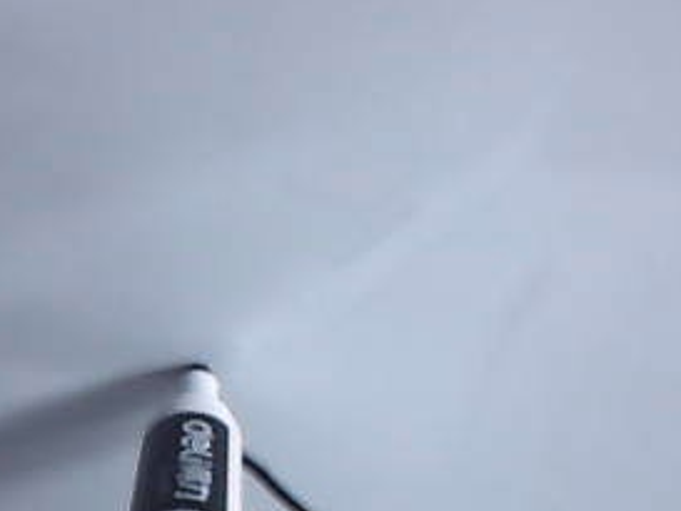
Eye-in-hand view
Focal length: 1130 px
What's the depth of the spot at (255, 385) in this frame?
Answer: 19.7 centimetres
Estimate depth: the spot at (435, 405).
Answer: 18.8 centimetres
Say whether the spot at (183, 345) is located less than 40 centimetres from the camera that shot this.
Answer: yes
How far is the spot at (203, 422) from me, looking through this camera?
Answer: 16.8 centimetres
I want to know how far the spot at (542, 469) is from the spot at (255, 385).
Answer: 5.1 centimetres
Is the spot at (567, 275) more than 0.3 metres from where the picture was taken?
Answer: no
